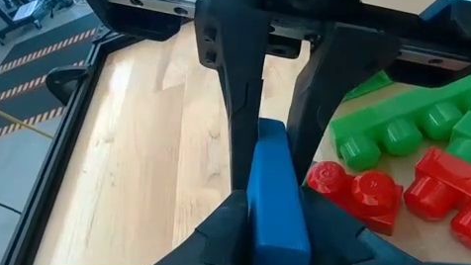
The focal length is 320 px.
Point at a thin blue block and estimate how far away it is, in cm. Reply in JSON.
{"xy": [272, 220], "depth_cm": 8.7}
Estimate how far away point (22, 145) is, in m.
2.239
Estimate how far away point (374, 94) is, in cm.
29.6
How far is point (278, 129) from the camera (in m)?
0.144
